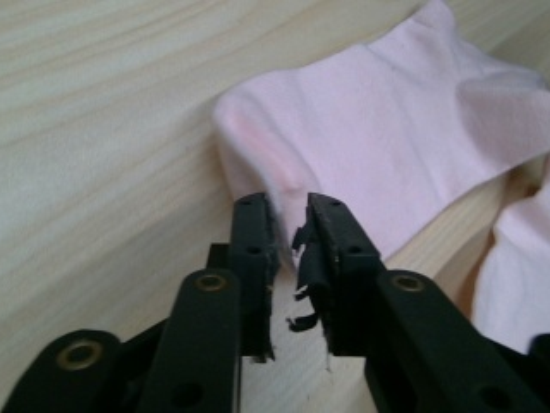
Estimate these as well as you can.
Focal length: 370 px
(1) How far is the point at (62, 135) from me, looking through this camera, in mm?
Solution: 114
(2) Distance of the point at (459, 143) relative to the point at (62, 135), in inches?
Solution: 6.2
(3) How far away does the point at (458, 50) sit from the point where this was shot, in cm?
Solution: 18.1
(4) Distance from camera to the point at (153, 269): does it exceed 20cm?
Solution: Nope.
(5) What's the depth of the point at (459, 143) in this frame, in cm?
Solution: 16.9
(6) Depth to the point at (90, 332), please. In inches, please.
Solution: 2.4
